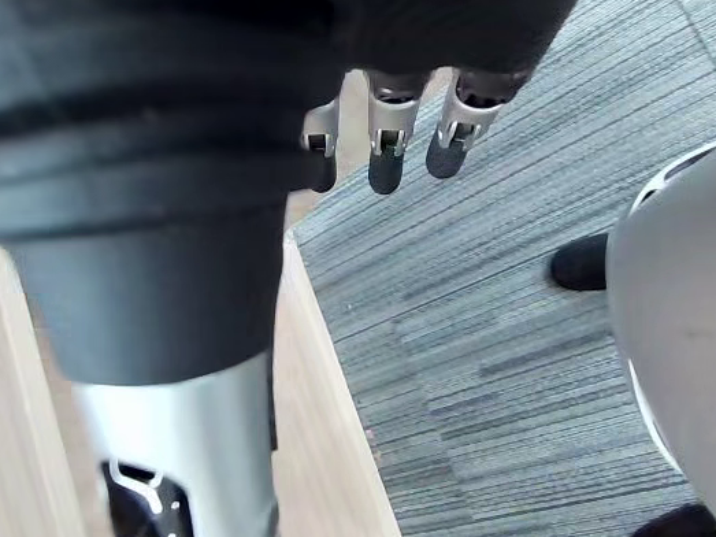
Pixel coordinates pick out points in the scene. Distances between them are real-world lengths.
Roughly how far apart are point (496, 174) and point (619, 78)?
18.1 centimetres

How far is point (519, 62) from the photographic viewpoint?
94 mm

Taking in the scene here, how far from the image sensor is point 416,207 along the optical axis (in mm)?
663

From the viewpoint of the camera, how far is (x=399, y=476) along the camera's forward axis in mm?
641

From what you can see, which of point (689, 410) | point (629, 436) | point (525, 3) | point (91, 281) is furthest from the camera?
point (629, 436)

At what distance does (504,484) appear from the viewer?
22.81 inches

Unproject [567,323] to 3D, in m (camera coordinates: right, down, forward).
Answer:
(0.275, 0.074, 0.566)

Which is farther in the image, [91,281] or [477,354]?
[477,354]

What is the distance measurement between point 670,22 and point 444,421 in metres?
0.596

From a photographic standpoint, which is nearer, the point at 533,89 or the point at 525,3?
the point at 525,3

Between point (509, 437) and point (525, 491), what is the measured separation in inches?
2.80

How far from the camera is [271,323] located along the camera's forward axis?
0.065 m

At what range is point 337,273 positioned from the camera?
0.714 m

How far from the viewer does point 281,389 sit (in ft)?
2.203

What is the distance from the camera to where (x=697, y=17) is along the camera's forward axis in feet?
1.766

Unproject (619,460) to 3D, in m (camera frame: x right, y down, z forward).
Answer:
(0.326, 0.241, 0.532)

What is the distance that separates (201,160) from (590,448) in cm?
63.7

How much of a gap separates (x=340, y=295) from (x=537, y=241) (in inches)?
12.23

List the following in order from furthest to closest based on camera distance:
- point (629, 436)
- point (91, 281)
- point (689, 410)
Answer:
point (629, 436), point (689, 410), point (91, 281)

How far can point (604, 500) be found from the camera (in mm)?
533

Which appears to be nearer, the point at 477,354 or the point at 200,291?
the point at 200,291

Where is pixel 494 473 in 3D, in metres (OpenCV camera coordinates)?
(0.192, 0.289, 0.586)

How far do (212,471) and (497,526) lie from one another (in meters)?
0.653
